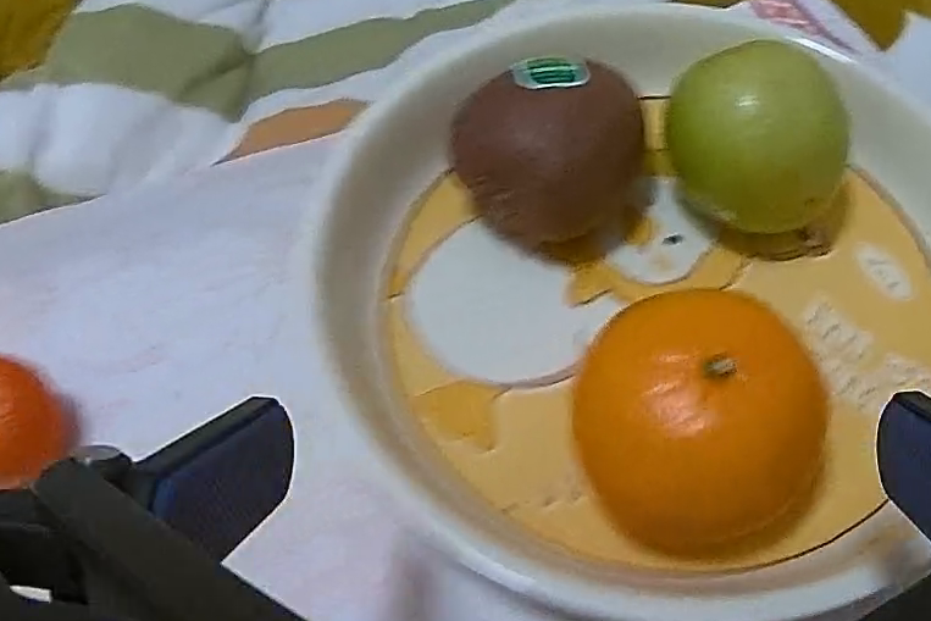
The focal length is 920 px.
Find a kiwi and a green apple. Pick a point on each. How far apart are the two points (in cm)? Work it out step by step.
Kiwi: pixel (547, 154), depth ≈ 24.5 cm
Green apple: pixel (758, 136), depth ≈ 24.6 cm
Gap in the image plane ≈ 5.7 cm
Depth gap = 24.6 − 24.5 = 0.1 cm
Straight-line distance = √(gap in the image plane² + depth gap²) = √(5.7² + 0.1²) = 5.7 cm
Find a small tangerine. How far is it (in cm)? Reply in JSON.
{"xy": [1, 419], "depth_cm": 19.3}
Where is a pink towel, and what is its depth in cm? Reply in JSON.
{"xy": [99, 300], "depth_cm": 24.8}
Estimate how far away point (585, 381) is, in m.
0.199
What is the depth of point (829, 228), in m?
0.275
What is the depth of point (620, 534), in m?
0.206
